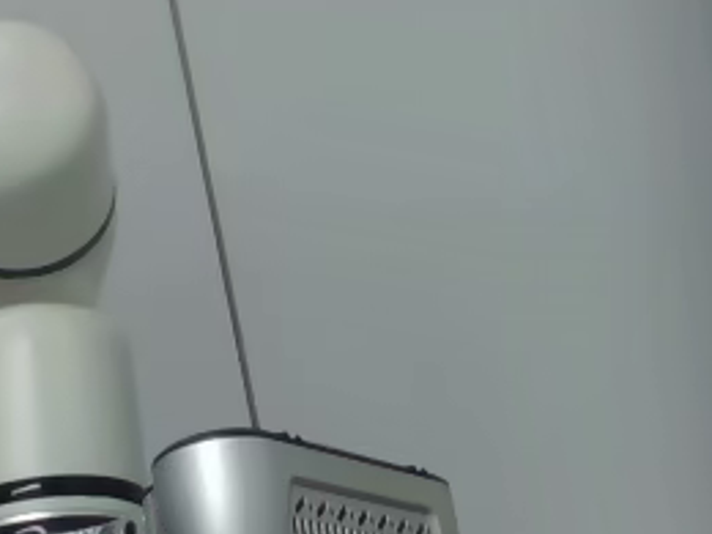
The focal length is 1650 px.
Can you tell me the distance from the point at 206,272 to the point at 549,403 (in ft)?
0.659

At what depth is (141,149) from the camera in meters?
0.821

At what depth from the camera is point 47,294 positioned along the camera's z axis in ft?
1.676

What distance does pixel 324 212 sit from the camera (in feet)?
2.781

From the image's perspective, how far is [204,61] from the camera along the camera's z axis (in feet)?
2.695

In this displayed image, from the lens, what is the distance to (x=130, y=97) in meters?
0.815

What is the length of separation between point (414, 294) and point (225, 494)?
42.2cm

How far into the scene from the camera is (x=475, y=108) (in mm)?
856

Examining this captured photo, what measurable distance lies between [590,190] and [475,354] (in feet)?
0.347

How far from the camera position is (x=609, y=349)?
895 mm

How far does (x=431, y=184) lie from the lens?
85.8cm

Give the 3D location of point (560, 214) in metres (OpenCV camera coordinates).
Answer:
(0.108, -0.027, 0.876)

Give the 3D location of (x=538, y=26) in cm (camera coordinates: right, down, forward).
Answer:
(9.3, -12.3, 85.5)

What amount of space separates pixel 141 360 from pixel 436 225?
168 millimetres

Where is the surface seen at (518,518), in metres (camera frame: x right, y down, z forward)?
(0.089, 0.137, 0.899)

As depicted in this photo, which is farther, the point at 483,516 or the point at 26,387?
the point at 483,516

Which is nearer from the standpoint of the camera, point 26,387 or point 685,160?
point 26,387

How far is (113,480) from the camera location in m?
0.469

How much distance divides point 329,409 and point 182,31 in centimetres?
20.9

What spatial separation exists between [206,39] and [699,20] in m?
0.258
